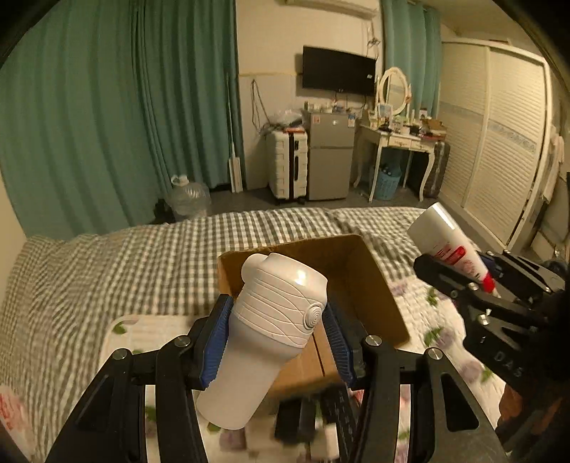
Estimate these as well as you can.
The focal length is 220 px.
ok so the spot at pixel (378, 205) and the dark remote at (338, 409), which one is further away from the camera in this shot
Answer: the spot at pixel (378, 205)
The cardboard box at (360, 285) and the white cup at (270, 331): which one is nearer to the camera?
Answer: the white cup
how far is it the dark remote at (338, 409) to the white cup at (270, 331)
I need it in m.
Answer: 0.25 m
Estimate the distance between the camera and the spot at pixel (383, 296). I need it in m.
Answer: 0.28 m
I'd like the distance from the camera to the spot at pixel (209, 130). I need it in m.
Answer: 1.80 m
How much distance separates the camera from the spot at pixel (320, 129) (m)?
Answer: 1.53 m
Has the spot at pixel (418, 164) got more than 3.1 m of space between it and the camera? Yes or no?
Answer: no
